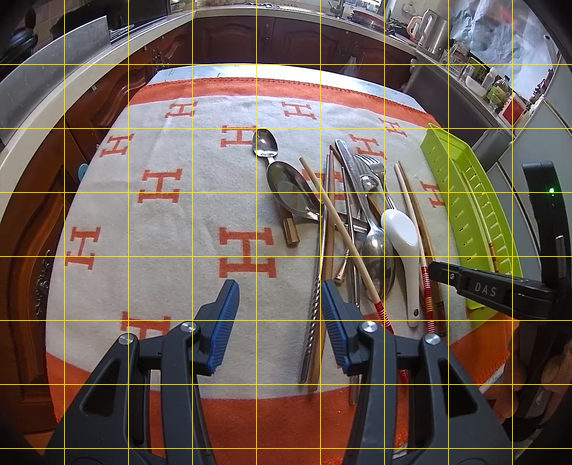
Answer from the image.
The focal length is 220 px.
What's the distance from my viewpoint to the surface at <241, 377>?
128 mm.
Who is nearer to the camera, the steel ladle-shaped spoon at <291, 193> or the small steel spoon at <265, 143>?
The steel ladle-shaped spoon.
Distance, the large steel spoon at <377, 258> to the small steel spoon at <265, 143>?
166 mm.
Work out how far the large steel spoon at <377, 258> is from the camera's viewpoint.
178 mm.
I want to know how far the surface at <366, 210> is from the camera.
204 mm.
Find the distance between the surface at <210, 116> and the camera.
263 mm.
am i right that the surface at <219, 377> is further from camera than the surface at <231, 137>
No.
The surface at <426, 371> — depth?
49 mm.
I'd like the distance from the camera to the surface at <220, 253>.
173 mm.
